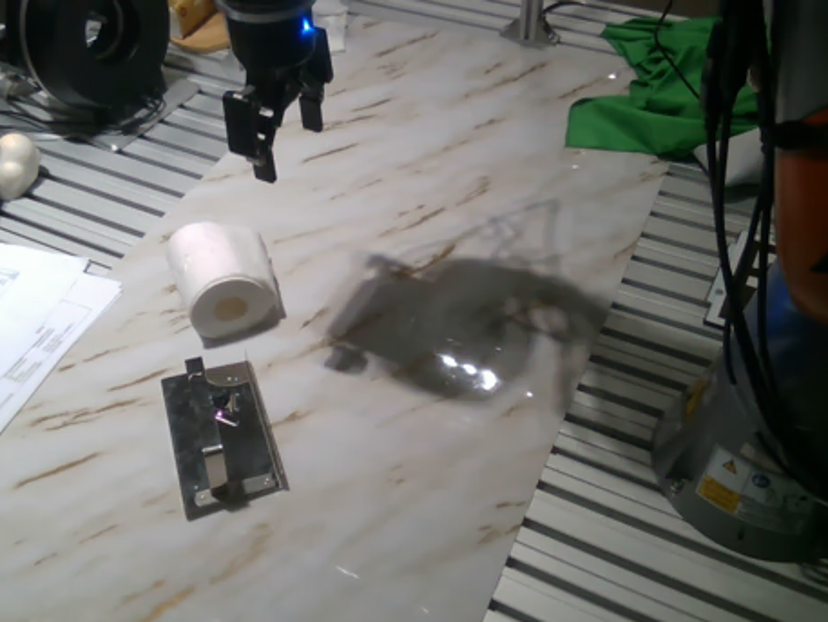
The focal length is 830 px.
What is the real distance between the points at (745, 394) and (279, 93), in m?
0.487
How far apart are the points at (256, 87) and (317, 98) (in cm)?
11.0
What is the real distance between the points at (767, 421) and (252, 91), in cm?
52.5
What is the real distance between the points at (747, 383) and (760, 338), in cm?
3.9
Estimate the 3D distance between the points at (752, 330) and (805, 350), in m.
0.043
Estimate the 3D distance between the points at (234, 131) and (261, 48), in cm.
7.9
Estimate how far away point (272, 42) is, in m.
0.717
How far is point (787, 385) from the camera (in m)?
0.670
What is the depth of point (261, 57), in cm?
72.7
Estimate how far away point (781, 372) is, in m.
0.673
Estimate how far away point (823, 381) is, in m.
0.662
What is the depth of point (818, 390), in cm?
66.2
